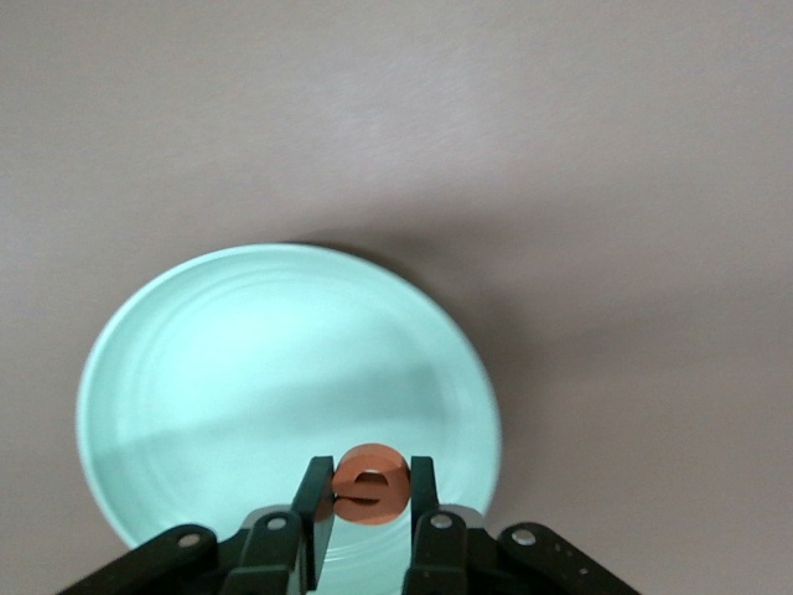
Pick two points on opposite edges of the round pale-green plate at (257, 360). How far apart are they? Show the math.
Real size ≈ 18.5 cm
Opposite edges: (78, 408), (482, 366)
Size in the image = √((482 - 78)² + (408 - 366)²) = 406 px
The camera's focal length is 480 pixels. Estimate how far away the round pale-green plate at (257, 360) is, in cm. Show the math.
Depth = focal length · real size / size in the image = 480 · 18.5 / 406 = 21.9 cm
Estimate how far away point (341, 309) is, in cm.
22.3
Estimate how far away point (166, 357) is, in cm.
23.0
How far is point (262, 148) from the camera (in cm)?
21.3
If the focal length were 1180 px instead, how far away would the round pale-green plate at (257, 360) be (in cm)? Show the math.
Depth = focal length · real size / size in the image = 1180 · 18.5 / 406 = 53.8 cm
